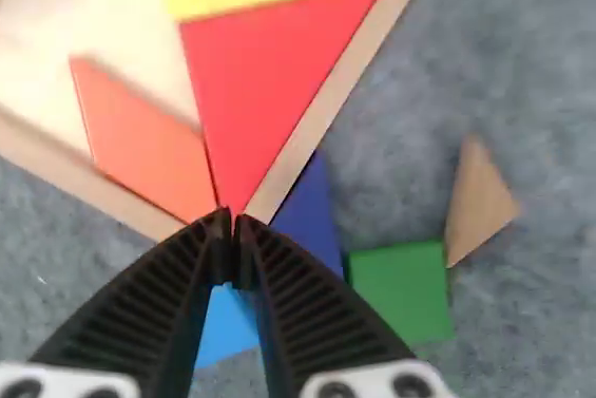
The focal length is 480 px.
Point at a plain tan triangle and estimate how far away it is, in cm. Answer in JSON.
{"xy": [477, 202], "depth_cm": 16.9}
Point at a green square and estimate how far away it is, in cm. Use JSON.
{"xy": [401, 288], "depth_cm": 17.0}
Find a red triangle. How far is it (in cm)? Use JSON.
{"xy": [258, 75], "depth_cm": 15.2}
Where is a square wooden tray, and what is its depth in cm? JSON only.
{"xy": [334, 97], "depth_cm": 15.8}
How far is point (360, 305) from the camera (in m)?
0.092
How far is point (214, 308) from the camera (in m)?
0.158
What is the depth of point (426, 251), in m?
0.170
